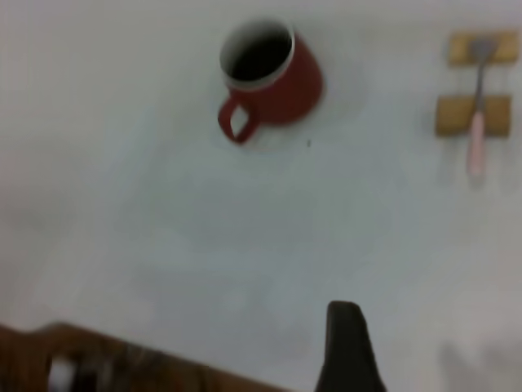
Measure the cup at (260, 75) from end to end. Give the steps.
Real size: about 10.6 cm
Edges: (240, 26), (281, 124)
Apparent size = sqrt((281 - 240)^2 + (124 - 26)^2) = 106 px
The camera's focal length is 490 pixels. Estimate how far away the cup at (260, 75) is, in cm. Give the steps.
Distance from the camera = focal length * real size / apparent size = 490 * 10.6 / 106 = 49.0 cm
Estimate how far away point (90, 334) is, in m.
0.543
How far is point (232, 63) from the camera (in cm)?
50.7
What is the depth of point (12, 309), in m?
0.593
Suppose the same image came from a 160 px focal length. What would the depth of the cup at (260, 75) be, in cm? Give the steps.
Distance from the camera = focal length * real size / apparent size = 160 * 10.6 / 106 = 16.0 cm
